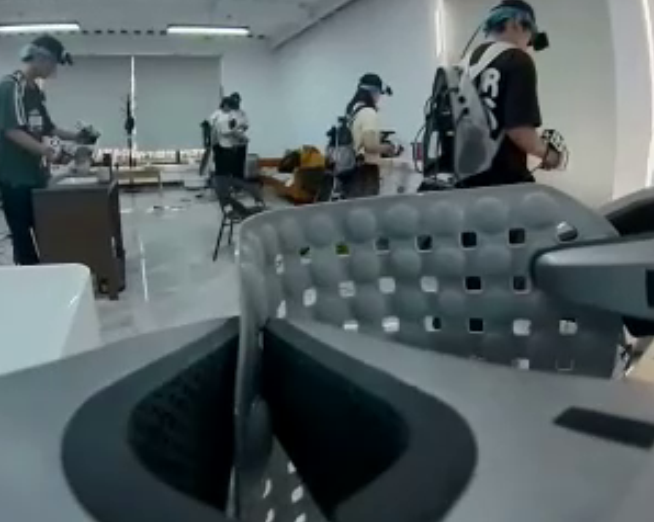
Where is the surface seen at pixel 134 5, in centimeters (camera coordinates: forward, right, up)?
(278.2, -228.6, 303.3)

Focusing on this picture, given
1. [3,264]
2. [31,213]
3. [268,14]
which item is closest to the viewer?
[31,213]

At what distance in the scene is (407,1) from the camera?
2679 mm

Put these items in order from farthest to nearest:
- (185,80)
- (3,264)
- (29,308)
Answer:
(185,80)
(3,264)
(29,308)

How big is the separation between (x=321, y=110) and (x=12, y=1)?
175.48 inches

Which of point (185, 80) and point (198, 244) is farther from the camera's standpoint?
point (185, 80)

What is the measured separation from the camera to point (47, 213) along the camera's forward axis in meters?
1.50

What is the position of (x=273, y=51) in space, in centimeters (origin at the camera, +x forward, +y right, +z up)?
(465.5, -78.7, 339.4)

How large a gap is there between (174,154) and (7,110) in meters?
3.64

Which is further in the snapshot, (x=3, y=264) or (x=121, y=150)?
(x=121, y=150)

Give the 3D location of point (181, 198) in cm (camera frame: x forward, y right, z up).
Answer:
(456.4, -214.7, 85.8)

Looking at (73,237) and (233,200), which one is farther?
(233,200)

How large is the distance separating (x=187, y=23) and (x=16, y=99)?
3.27 m

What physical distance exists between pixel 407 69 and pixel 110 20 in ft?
12.56

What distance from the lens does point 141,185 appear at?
492.1 centimetres

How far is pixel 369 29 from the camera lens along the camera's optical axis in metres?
3.23

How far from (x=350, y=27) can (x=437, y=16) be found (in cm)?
136.8

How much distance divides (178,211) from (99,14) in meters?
2.88

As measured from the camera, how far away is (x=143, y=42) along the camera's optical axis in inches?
142.00

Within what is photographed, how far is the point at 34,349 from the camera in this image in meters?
0.99

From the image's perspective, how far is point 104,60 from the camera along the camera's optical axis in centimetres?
348.7

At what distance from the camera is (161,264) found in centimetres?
243.3

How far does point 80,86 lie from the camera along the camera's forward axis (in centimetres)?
350.0
